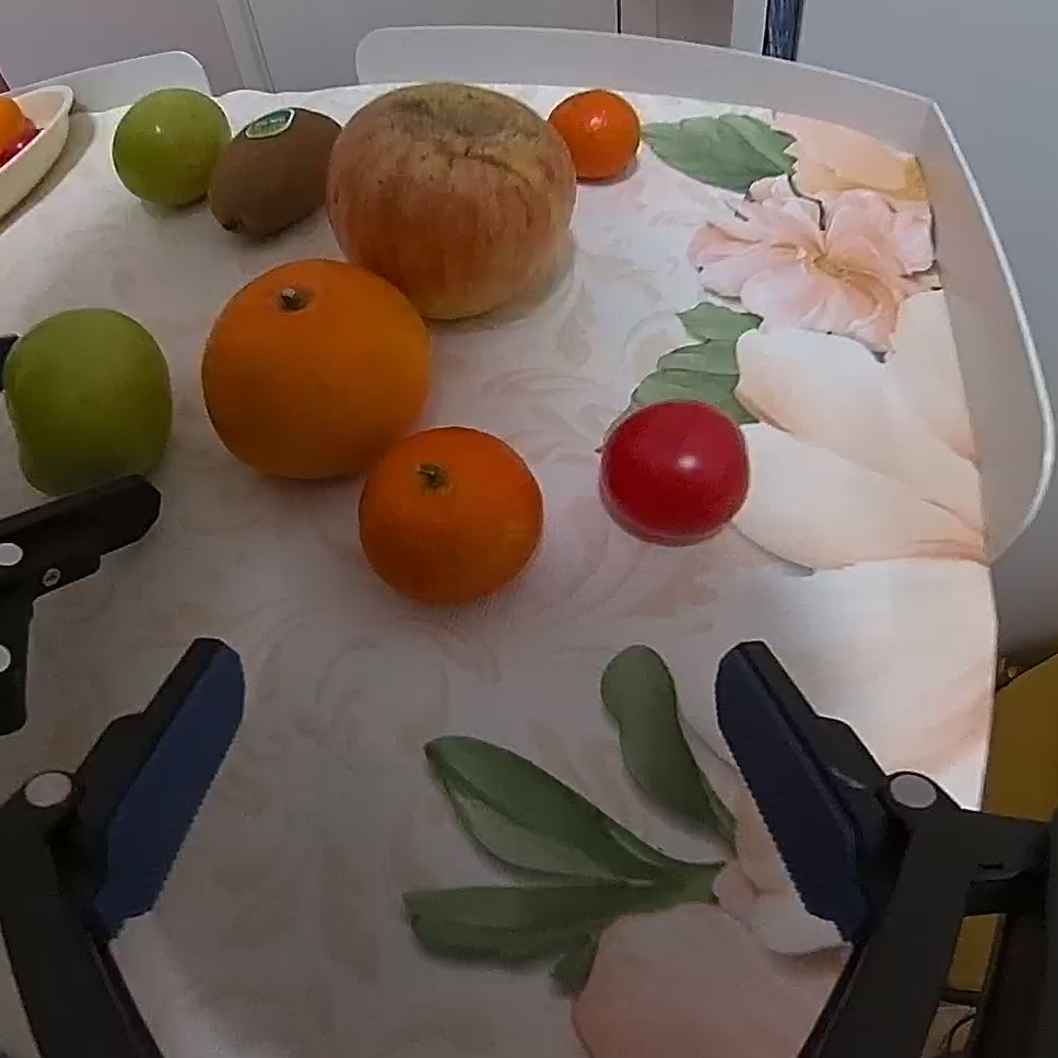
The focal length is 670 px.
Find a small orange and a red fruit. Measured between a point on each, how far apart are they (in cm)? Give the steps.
Small orange: at (451, 517), depth ≈ 12.8 cm
Red fruit: at (670, 458), depth ≈ 13.5 cm
Offset in the image plane ≈ 4.6 cm
Depth offset = 13.5 - 12.8 = 0.7 cm
Total distance = √(offset in the image plane² + depth offset²) = √(4.6² + 0.7²) = 4.7 cm
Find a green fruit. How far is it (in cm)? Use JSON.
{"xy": [87, 379], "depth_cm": 14.3}
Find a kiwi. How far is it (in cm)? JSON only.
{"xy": [269, 177], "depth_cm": 21.4}
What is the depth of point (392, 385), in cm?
14.8
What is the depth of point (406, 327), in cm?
15.2
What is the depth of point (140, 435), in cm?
15.7
